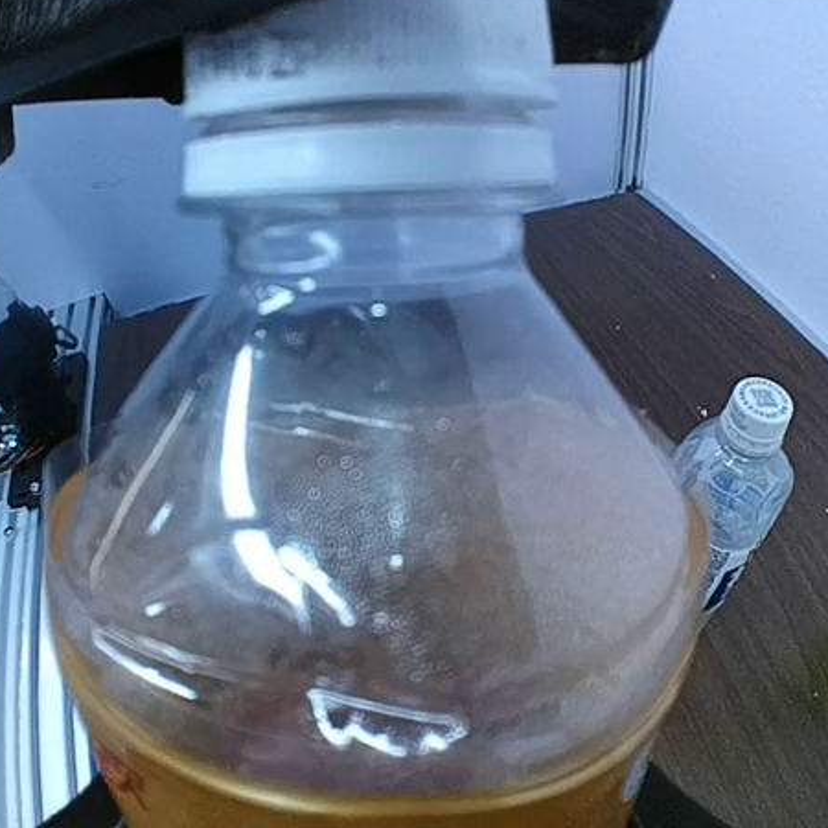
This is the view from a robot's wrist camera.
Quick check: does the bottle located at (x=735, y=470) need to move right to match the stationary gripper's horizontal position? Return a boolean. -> false
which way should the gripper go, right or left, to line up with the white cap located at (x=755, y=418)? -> right
